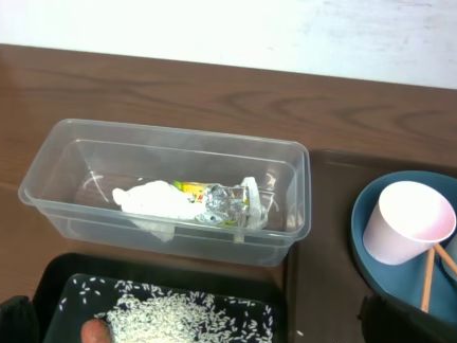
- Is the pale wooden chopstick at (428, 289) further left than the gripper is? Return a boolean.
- False
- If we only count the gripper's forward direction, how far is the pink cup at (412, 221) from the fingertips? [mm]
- 264 millimetres
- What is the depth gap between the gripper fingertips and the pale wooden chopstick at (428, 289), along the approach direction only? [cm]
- 22.5 centimetres
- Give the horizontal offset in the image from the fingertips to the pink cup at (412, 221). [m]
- 0.245 metres to the right
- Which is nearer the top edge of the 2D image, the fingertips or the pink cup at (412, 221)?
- The pink cup at (412, 221)
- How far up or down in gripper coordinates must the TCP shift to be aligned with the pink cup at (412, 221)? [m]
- 0.130 metres down
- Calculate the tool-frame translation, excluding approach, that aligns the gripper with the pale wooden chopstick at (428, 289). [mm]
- 261 millimetres to the right and 196 millimetres down
